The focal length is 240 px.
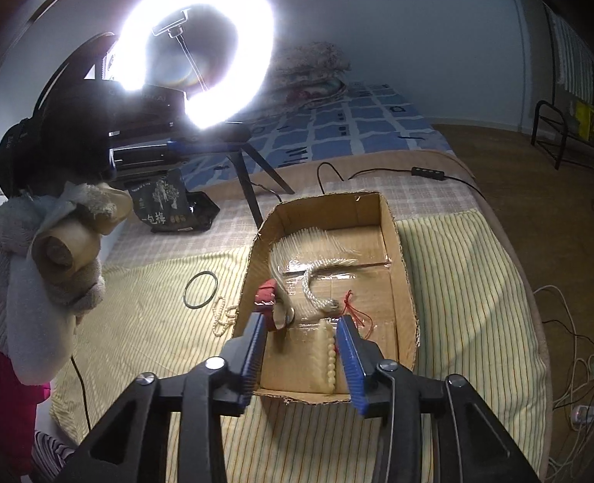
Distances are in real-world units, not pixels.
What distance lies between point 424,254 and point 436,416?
27.1 centimetres

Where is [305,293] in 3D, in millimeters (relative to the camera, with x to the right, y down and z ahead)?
(11, 67, 304)

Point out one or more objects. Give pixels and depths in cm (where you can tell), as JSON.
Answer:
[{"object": "beaded bracelet", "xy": [329, 361]}, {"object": "red cord", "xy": [353, 309]}, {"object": "black ring", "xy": [200, 290]}, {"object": "ring light", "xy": [198, 58]}, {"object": "pearl strand", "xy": [307, 285]}, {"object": "box", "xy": [405, 282], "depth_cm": 21.6}]

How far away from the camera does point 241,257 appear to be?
1.269 feet

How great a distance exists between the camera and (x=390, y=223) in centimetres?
27.8

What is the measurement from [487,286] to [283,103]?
3.549 ft

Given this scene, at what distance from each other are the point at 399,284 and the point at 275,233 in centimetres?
19.7

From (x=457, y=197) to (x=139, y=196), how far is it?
0.696m

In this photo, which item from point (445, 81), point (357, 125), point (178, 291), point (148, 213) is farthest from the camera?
point (445, 81)

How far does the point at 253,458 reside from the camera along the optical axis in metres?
0.174

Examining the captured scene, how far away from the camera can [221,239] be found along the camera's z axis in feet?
1.455

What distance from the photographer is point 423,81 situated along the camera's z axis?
44.80 inches

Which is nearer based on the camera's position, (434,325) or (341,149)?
(434,325)

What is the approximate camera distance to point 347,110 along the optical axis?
0.864 m

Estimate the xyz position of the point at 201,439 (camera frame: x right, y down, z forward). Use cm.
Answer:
(-2.5, 5.0, 4.1)

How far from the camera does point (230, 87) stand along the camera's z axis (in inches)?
11.69

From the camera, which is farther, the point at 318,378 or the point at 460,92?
the point at 460,92

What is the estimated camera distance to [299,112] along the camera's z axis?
981 millimetres
